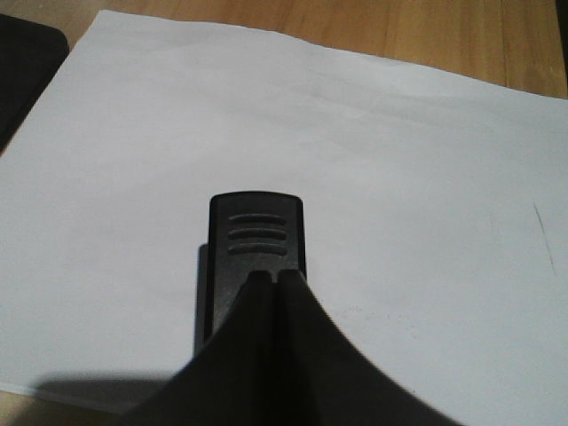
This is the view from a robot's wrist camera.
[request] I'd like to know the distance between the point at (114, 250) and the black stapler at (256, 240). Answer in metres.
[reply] It comes to 0.097 m.
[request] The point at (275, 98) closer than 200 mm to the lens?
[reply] No
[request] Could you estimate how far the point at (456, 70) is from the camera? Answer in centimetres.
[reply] About 27.1 cm.
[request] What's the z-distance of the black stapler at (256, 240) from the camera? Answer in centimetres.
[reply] It's roughly 13.9 cm from the lens.
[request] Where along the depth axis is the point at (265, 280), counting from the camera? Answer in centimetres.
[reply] The camera is 11.0 cm from the point at (265, 280).
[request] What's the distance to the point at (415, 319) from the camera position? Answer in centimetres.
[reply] Roughly 19.5 cm from the viewpoint.
